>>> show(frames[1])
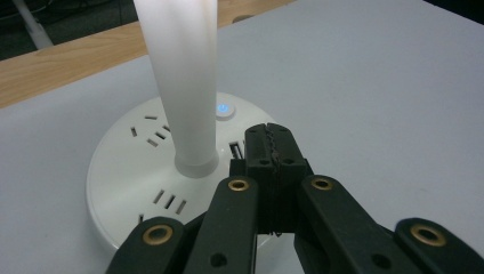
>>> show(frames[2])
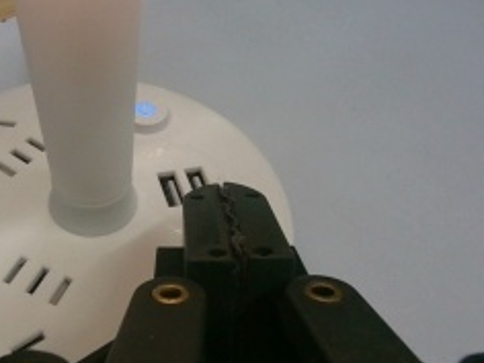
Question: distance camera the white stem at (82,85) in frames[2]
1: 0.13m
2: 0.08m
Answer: 2

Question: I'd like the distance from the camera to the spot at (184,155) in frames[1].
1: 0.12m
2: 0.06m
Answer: 1

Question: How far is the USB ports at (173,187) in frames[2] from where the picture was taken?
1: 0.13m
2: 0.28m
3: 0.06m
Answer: 1

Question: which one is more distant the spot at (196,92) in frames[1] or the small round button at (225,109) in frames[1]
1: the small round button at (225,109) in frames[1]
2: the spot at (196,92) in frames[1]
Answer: 1

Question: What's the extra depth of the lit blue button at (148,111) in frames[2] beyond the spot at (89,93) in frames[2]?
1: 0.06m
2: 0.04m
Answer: 1

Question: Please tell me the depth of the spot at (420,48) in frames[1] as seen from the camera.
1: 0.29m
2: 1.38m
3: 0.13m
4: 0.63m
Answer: 1

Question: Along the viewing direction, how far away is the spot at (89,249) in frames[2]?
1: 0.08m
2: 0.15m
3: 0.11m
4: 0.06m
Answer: 3

